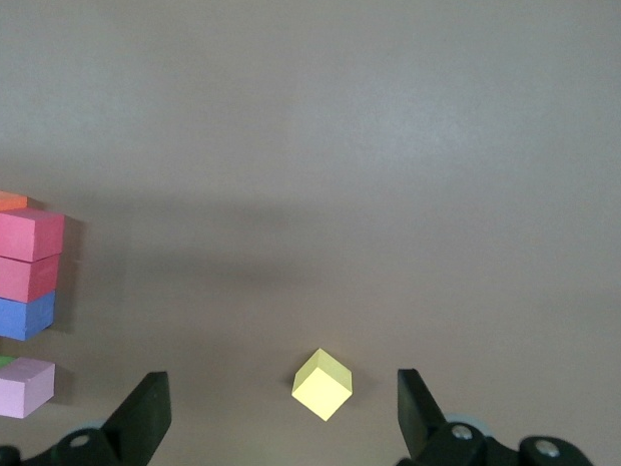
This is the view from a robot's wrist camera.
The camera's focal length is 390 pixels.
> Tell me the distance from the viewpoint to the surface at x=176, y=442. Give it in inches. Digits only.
25.2
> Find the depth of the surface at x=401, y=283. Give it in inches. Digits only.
22.2
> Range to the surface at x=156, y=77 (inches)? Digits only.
21.1
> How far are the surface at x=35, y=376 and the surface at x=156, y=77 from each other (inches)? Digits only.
19.1
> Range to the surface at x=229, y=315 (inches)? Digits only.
23.3
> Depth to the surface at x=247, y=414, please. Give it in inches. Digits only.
24.5
